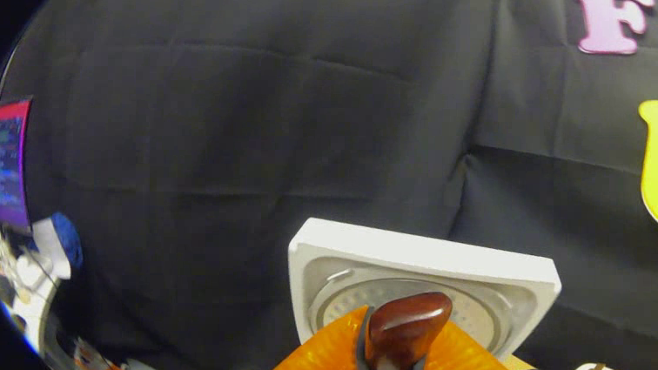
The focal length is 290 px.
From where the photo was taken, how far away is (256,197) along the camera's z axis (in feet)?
2.18

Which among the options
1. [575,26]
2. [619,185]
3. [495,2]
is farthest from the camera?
[495,2]

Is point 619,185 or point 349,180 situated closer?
point 619,185

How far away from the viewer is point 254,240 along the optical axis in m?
0.68

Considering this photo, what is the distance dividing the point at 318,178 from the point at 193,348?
2.353 feet

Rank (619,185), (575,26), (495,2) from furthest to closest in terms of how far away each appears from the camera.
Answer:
1. (495,2)
2. (575,26)
3. (619,185)

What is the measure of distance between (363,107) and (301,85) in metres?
0.17

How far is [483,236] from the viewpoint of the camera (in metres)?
0.61

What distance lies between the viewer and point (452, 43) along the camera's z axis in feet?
2.22

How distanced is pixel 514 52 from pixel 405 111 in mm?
398

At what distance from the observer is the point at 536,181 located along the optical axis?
526 mm

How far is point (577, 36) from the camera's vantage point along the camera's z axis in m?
0.43

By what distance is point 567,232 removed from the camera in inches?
17.59

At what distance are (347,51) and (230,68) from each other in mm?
297

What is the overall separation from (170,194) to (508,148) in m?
0.83

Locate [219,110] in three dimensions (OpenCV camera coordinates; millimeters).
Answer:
(-258, -191, 593)

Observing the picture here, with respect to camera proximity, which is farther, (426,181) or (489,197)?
(426,181)

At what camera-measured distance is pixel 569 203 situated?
452 mm

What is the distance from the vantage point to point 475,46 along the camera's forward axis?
2.200 feet

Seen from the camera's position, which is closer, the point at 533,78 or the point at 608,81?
the point at 608,81

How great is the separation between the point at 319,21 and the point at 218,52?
262 mm

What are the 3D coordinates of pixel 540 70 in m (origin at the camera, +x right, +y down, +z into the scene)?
(0.541, -0.360, 0.530)

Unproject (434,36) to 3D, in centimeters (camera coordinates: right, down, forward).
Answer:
(28.6, -50.7, 68.0)
